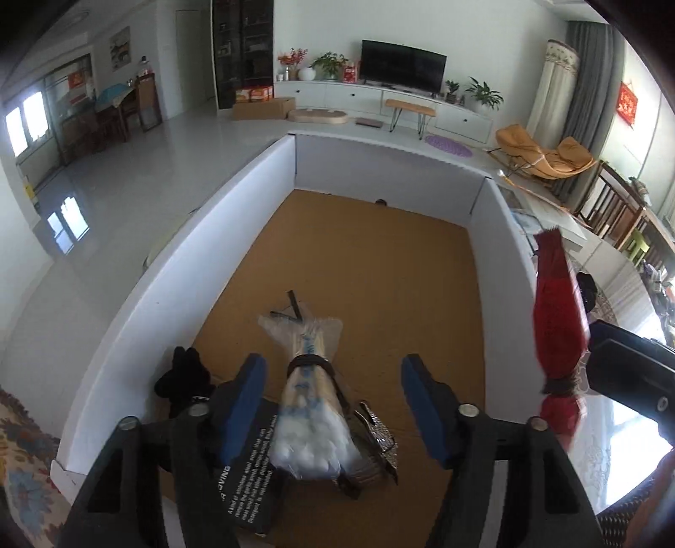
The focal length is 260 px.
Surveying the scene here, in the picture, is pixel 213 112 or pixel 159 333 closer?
pixel 159 333

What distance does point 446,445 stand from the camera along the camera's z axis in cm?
6.4

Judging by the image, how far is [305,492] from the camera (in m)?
0.16

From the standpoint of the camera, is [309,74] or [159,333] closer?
[159,333]

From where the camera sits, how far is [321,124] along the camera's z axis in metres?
2.16

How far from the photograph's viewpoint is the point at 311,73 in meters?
2.08

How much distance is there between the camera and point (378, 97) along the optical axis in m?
2.10

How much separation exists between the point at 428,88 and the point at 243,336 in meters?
3.05

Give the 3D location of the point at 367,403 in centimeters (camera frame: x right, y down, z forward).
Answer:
(3.1, 9.5, 20.7)

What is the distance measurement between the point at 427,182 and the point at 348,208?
0.12 meters

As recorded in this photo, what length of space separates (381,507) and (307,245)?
0.950ft

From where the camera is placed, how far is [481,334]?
256mm

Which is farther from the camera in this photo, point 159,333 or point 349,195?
point 349,195

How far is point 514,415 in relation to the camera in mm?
152

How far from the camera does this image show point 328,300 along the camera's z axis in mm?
269

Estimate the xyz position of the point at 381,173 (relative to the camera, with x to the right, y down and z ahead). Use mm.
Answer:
(73, -170, 340)

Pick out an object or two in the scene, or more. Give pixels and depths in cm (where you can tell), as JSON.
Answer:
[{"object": "metal grater", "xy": [380, 439]}, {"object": "white-walled box", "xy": [177, 270], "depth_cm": 18.0}, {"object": "black booklet", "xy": [249, 476], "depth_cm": 13.8}]

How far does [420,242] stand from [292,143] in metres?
0.23
